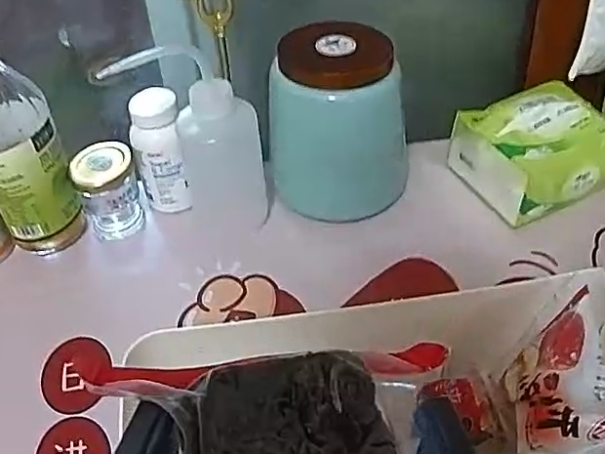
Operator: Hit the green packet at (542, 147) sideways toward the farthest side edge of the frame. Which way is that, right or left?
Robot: Left
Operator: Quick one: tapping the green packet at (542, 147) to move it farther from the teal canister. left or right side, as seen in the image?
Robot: Left
